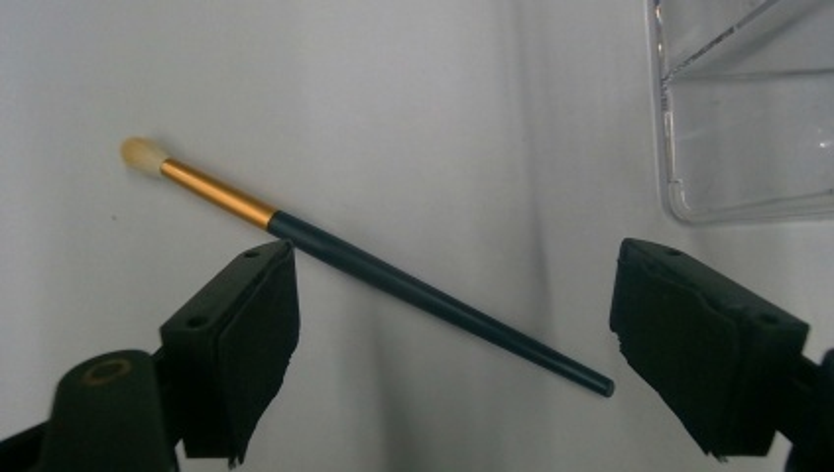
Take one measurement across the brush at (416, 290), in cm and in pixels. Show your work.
Real size ~ 15.5 cm
Opposite edges: (123, 144), (612, 388)
Size in pixels = sqrt((612 - 123)**2 + (388 - 144)**2) = 546 px
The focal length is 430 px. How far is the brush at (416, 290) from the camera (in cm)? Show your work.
Depth = focal length * real size / size in pixels = 430 * 15.5 / 546 = 12.2 cm
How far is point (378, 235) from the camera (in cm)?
12.6
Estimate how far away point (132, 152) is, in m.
0.119
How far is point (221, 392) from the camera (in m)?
0.062
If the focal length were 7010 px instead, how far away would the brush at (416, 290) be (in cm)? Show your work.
Depth = focal length * real size / size in pixels = 7010 * 15.5 / 546 = 199.0 cm
